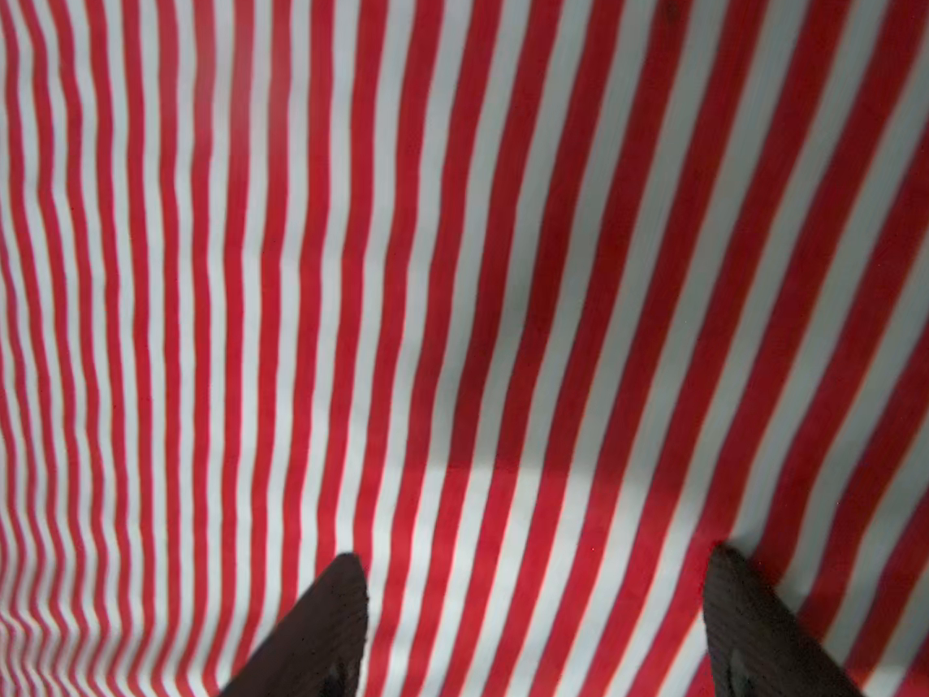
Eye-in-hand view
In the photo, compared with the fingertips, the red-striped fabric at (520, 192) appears higher.
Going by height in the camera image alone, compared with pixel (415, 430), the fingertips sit lower.
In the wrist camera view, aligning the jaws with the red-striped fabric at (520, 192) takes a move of 0 millimetres to the left and 56 millimetres up.
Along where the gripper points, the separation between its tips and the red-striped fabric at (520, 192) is 28 millimetres.
